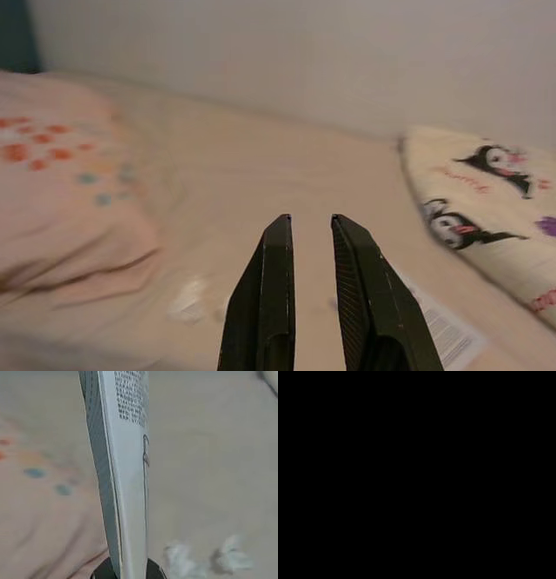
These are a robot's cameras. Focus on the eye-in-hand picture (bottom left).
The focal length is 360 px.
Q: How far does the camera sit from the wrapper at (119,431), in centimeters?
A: ~9.7 centimeters
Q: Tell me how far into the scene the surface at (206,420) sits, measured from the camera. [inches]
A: ~36.1 inches
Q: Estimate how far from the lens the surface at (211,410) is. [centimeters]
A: ~95.6 centimeters
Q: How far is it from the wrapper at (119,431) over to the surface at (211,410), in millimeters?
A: ~892 millimeters
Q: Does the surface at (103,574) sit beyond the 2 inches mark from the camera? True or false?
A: true
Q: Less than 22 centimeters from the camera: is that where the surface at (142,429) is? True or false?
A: true
